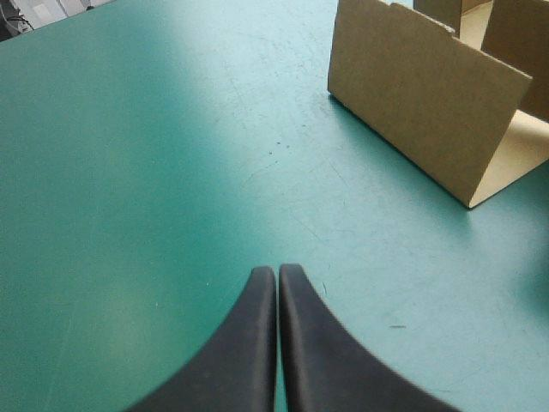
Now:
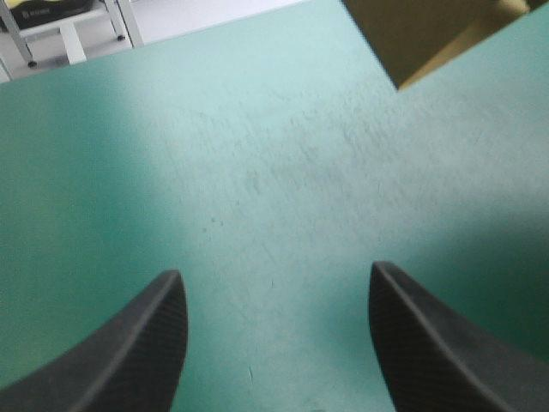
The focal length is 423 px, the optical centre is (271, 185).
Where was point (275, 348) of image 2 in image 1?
[349, 265]
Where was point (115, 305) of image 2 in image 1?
[187, 225]
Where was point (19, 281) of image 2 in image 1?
[96, 204]
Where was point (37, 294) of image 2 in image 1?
[113, 216]
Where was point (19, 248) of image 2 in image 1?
[93, 174]
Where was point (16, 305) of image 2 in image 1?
[95, 226]
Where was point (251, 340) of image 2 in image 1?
[324, 258]
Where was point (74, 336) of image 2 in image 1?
[150, 252]
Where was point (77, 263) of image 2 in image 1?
[148, 187]
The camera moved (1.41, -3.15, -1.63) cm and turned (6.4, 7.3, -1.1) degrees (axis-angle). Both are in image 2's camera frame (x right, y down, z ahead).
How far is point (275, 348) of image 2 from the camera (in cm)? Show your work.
Match in image 1: (349, 265)
Lens distortion: small
Without the rotation = (349, 265) rotated by (-6.4, -7.3, 1.1) degrees = (294, 315)
Shift in y = 315 - 348 = -33 px
Pixels from centre = 315 - 185 = 130 px
Depth = (focal length * move down - pixels from centre * move ahead) / shift = (423 * (-3.15) - 130 * (-1.63)) / (-33) = (-1332.45 - (-211.9)) / (-33) = -1120.55 / (-33) = 34.0 cm
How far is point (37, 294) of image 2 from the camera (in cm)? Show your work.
Match in image 1: (113, 216)
Lens distortion: small
Without the rotation = (113, 216) rotated by (-6.4, -7.3, 1.1) degrees = (44, 264)
Shift in y = 264 - 294 = -30 px
Pixels from centre = 264 - 185 = 79 px
Depth = (focal length * move down - pixels from centre * move ahead) / shift = (423 * (-3.15) - 79 * (-1.63)) / (-30) = (-1332.45 - (-128.77)) / (-30) = -1203.68 / (-30) = 40.1 cm
